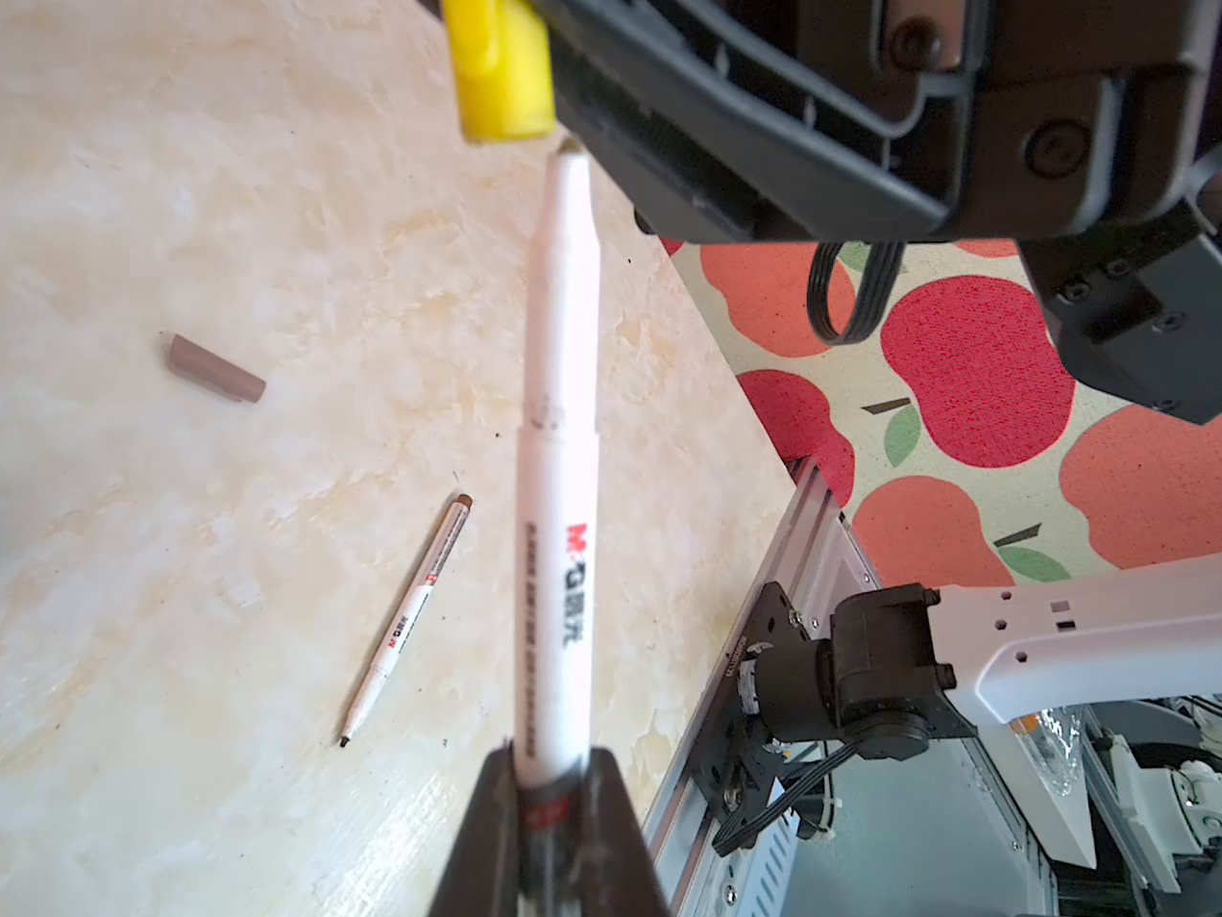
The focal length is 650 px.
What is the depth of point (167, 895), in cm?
22.2
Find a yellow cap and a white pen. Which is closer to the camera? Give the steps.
Yellow cap: at (493, 24), depth ≈ 7.2 cm
White pen: at (416, 597), depth ≈ 32.1 cm
Compare the depths: 7.2 < 32.1
Answer: yellow cap
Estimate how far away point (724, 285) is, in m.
0.714
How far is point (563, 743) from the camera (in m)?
0.079
